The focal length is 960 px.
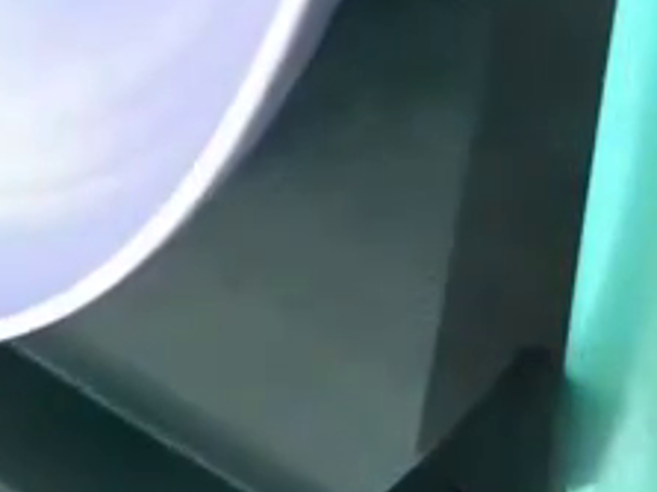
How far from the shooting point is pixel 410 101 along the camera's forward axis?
0.450 feet

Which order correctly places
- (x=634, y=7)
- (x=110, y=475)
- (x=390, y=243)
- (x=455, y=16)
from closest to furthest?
(x=634, y=7) → (x=455, y=16) → (x=390, y=243) → (x=110, y=475)

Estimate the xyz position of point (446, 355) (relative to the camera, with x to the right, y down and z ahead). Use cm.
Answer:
(1.9, 1.7, 15.0)

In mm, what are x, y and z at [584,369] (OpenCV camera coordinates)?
(27, 13, 97)

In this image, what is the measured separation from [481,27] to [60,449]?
0.129 m

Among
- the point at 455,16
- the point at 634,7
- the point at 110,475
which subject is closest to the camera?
the point at 634,7

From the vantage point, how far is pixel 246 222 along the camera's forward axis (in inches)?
6.57

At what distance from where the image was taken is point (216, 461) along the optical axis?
0.195 meters

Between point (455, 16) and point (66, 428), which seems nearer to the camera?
point (455, 16)

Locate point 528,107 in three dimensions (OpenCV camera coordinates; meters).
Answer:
(0.027, -0.018, 0.125)

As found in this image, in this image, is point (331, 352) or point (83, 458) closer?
point (331, 352)

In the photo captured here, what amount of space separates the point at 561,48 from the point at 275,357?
8.1 centimetres

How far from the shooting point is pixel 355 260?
0.507 ft

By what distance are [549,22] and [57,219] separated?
0.086m

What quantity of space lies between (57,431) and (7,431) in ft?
0.034

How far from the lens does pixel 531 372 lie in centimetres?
9.5

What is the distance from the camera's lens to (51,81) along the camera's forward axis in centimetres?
17.1

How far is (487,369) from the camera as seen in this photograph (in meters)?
0.146

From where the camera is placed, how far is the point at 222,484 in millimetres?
195

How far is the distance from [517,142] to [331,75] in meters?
0.032

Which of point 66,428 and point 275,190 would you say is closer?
point 275,190

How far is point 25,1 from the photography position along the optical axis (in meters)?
0.173
